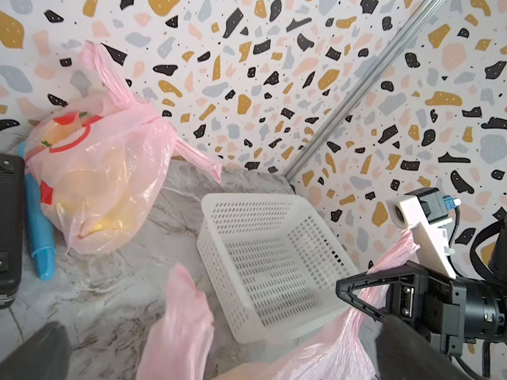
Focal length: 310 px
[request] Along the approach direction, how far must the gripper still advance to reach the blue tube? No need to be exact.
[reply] about 11 in
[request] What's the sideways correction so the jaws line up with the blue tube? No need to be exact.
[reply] 10 in to the left
